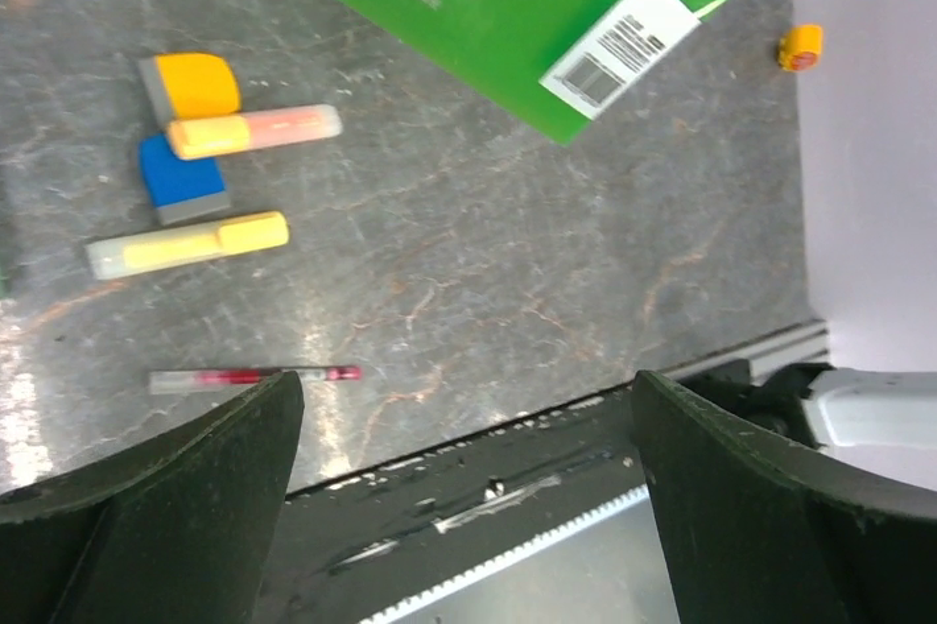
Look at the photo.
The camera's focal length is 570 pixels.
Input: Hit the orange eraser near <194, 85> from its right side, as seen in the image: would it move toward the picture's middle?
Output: No.
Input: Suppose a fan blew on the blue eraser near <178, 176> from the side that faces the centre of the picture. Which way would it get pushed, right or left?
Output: Left.
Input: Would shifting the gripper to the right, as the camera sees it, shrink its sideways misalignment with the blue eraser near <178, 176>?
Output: No.
